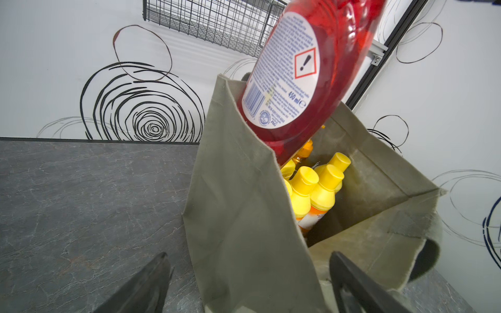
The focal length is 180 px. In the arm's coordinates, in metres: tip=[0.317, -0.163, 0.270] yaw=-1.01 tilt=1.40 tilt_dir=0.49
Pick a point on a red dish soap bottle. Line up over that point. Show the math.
Red dish soap bottle: at (314, 53)
Going straight down, the gripper lands: below the image
Gap right in the image ~ 0.018 m
Gap up in the image ~ 0.096 m
Image right, in the arm's axes = (cos(yaw), sin(yaw)) = (cos(-1.01), sin(-1.01)) = (0.532, -0.847)
Image up, in the arm's axes = (-sin(yaw), cos(yaw)) = (0.847, 0.532)
Move = gap right * image right + gap up * image up = 0.018 * (0.532, -0.847) + 0.096 * (0.847, 0.532) = (0.091, 0.036) m
New position = tip + move = (0.317, -0.163) + (0.091, 0.036) = (0.408, -0.127) m
Length of the move = sqrt(0.091**2 + 0.036**2) = 0.098 m
Lined up before moving (within 0.02 m)? 0.098 >= 0.02, so no
